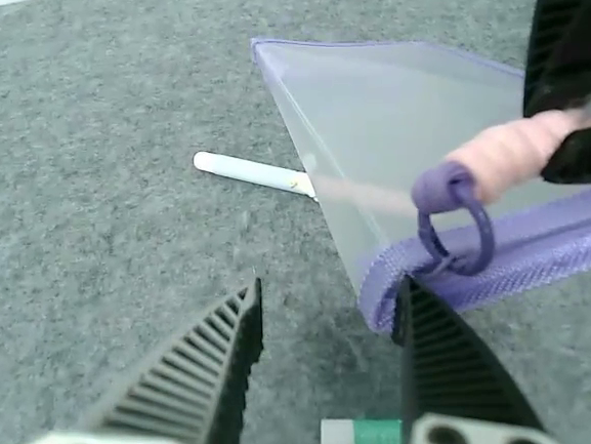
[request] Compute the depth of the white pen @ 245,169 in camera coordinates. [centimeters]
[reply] ~25.8 cm.
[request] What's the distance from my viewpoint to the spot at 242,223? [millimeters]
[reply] ~249 mm.
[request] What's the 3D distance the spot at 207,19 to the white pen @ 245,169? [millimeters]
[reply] ~160 mm.
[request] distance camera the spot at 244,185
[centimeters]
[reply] ~26.3 cm.
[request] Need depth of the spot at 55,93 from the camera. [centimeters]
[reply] ~31.9 cm.
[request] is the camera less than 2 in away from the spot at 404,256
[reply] No.
